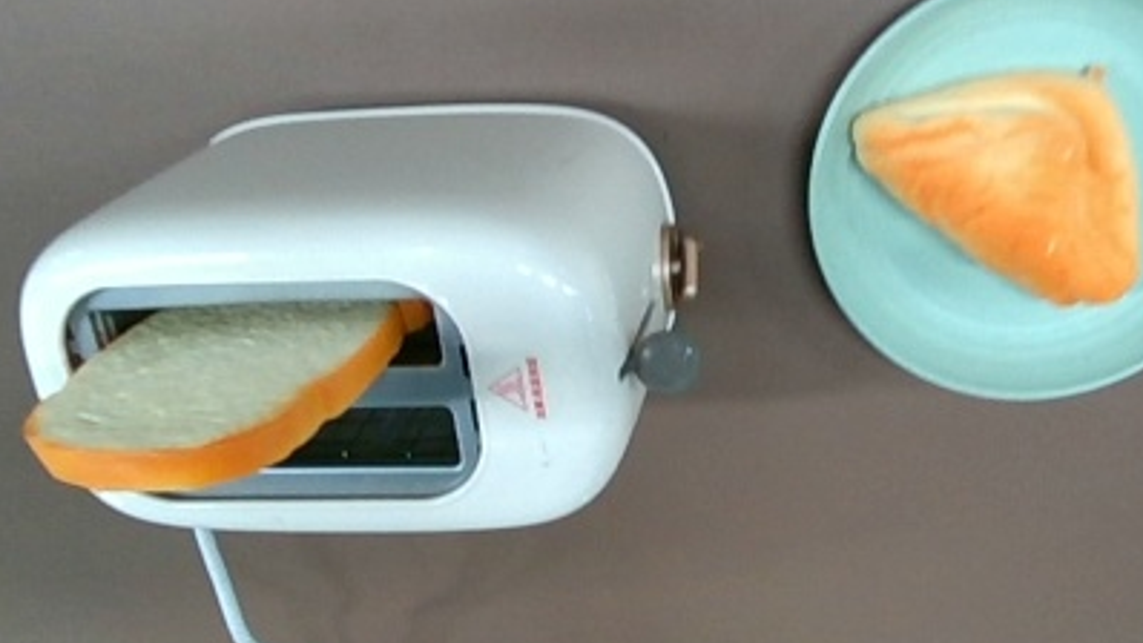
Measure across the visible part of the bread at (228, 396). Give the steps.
Actual size ≈ 10.9 cm
Edge pixels: (37, 406), (369, 390)
Size in pixels = √((369 - 37)² + (406 - 390)²) = 332 px
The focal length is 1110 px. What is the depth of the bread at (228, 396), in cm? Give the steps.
Depth = focal length × actual size / size in pixels = 1110 × 10.9 / 332 = 36.4 cm
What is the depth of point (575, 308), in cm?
38.2
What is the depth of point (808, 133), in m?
0.51
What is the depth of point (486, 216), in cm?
38.2
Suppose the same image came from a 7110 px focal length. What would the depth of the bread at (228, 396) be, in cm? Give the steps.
Depth = focal length × actual size / size in pixels = 7110 × 10.9 / 332 = 233.4 cm
